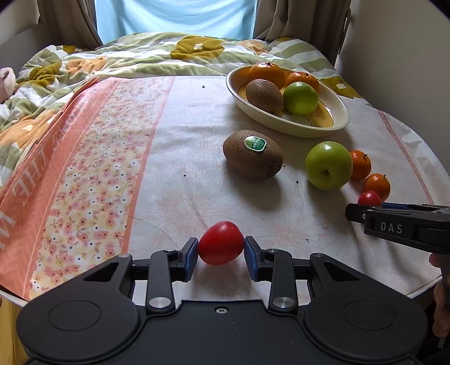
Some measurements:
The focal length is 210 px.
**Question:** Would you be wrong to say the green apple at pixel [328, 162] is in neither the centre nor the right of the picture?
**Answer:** yes

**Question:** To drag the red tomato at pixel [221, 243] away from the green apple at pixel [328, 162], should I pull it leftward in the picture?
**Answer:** yes

